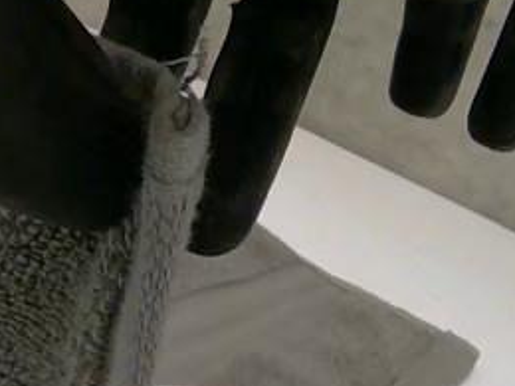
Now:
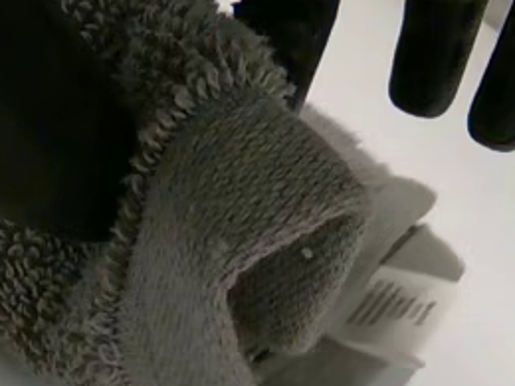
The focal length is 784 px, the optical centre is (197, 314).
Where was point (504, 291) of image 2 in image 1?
out of view
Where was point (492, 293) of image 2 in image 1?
out of view
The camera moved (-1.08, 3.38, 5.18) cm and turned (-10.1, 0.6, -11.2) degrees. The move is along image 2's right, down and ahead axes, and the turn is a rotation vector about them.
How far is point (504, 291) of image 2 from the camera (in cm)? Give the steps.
Match in image 1: out of view, so can't triangulate
Depth by eye ≈ 35.3 cm
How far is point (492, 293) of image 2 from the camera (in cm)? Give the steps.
Match in image 1: out of view, so can't triangulate
Depth by eye ≈ 34.7 cm
